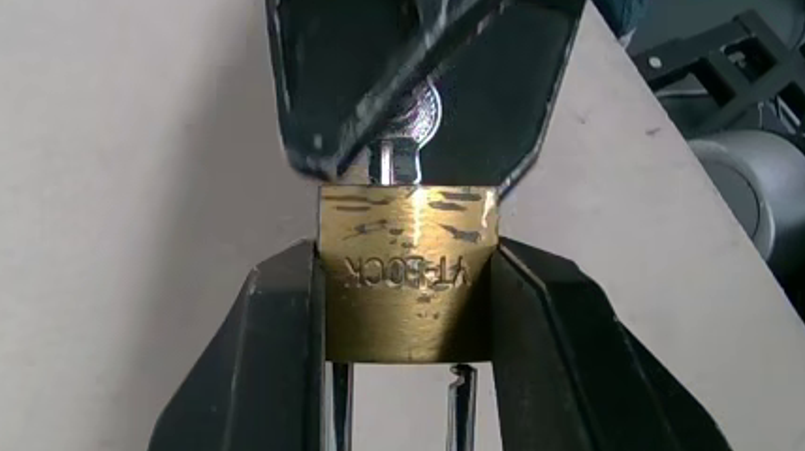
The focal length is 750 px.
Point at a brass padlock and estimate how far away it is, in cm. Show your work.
Position in the image: (405, 248)
Edges: (408, 186), (408, 361)
Apparent size = 361 − 186 = 175 px
Physical size ≈ 2.1 cm
Distance from the camera = focal length × physical size ÷ apparent size = 750 × 2.1 ÷ 175 = 9.0 cm
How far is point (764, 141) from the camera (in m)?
0.371
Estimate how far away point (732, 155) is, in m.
0.363
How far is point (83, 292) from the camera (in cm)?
19.5
